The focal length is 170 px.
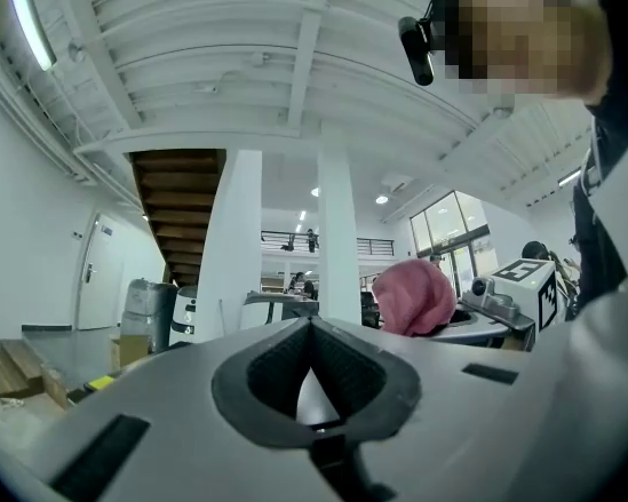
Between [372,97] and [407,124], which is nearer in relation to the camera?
[372,97]

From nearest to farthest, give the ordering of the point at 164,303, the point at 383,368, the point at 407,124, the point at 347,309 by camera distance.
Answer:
1. the point at 383,368
2. the point at 347,309
3. the point at 407,124
4. the point at 164,303

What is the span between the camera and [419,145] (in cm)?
162.7

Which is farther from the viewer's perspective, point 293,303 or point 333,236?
point 293,303

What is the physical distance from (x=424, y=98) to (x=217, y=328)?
2.679 m

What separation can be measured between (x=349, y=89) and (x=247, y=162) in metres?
1.406

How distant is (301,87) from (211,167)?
4.444 ft

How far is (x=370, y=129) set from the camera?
4.902ft

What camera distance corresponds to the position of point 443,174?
1.736 metres

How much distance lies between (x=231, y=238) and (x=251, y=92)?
1372mm

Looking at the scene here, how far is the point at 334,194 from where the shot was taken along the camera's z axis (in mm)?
1230

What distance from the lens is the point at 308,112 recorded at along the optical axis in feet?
4.319

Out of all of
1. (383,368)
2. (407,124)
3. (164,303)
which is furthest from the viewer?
(164,303)

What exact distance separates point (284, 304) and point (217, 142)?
161.6cm

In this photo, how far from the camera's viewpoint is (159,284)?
5.741ft

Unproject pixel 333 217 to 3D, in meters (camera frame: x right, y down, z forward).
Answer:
(0.136, -0.230, 1.179)

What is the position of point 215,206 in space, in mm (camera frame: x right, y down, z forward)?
(-802, -353, 1254)

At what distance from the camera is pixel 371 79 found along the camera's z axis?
97.1 centimetres

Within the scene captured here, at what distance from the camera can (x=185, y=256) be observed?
2.519 m

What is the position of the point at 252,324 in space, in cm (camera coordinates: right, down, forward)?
(-52.0, 63.5, 138.7)

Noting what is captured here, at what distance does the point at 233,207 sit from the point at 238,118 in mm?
851

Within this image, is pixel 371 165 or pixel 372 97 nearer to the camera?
pixel 372 97

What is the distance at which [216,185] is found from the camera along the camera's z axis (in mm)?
1819
